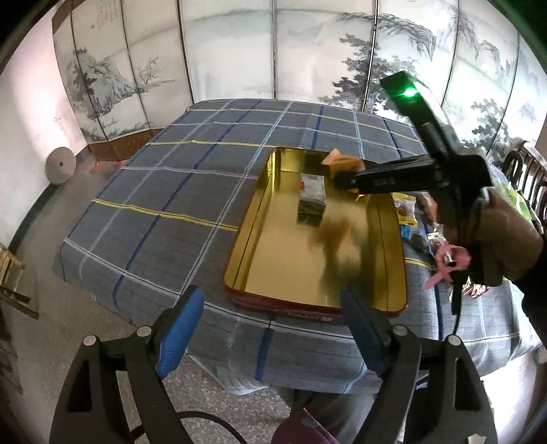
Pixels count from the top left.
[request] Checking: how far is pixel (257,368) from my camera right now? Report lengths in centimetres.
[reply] 18.6 cm
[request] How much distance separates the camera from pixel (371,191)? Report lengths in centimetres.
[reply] 18.0 cm
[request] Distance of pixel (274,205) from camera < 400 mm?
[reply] yes
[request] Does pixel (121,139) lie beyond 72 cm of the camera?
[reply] yes
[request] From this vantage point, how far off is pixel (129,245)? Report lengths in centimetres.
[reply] 26.3 cm
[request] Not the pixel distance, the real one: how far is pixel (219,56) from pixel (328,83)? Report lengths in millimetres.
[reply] 611 mm
